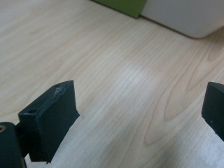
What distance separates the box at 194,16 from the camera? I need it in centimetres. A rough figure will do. The box at 194,16 sits about 16 centimetres away.
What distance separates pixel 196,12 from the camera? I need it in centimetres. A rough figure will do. Pixel 196,12 sits about 16 centimetres away.
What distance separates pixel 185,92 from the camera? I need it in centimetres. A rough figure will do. Pixel 185,92 sits about 14 centimetres away.
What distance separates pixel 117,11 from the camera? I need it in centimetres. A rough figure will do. Pixel 117,11 sits about 24 centimetres away.
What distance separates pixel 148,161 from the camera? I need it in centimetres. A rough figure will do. Pixel 148,161 sits about 12 centimetres away.
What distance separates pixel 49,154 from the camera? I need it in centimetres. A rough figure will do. Pixel 49,154 sits about 7 centimetres away.
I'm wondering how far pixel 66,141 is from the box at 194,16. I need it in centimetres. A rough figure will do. It's about 18 centimetres.
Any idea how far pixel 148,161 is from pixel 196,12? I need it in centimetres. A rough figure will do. They're about 16 centimetres apart.
